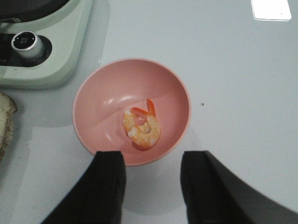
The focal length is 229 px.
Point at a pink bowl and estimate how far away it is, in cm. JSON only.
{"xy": [93, 100], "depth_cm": 29.3}
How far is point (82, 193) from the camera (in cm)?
7.9
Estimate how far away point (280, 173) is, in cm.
28.4
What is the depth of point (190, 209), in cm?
8.8
